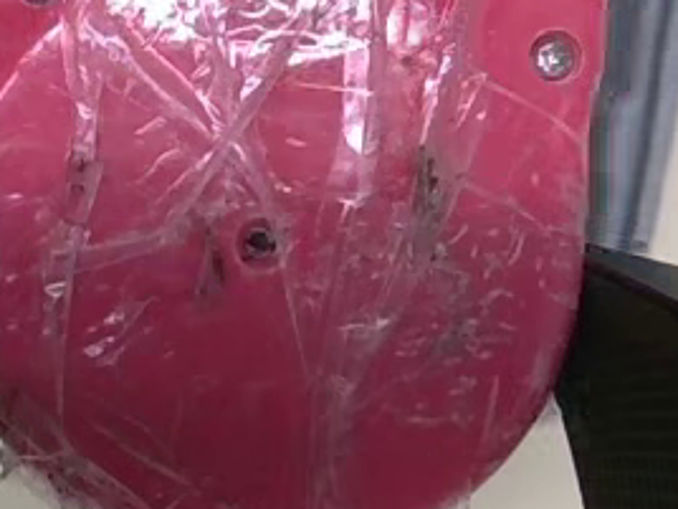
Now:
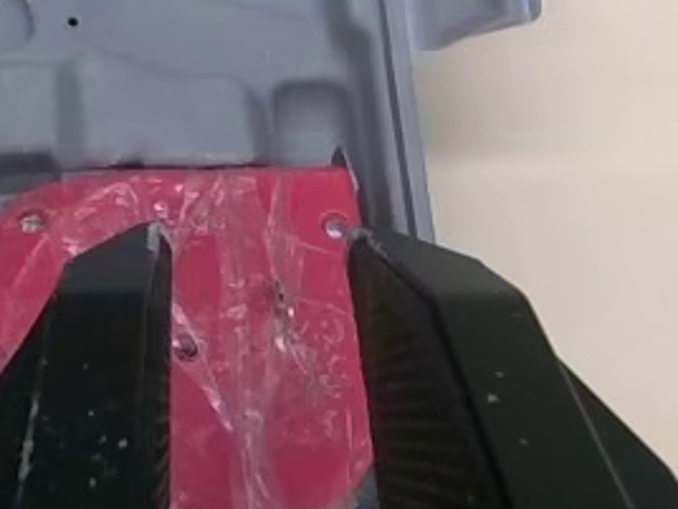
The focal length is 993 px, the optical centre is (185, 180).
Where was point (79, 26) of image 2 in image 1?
out of view
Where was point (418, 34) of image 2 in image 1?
out of view
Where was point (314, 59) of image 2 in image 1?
out of view
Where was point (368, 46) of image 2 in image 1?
out of view
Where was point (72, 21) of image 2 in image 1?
out of view
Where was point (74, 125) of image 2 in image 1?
out of view
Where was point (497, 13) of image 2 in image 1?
out of view
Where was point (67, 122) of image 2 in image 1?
out of view
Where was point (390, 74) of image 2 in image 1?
out of view
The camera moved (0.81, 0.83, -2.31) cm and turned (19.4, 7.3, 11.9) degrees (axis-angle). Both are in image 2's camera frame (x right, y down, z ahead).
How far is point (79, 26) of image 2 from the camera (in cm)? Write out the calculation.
In image 1: out of view, so can't triangulate
Estimated depth ≈ 16.7 cm
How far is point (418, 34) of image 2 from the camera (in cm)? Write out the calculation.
In image 1: out of view, so can't triangulate
Estimated depth ≈ 16.0 cm
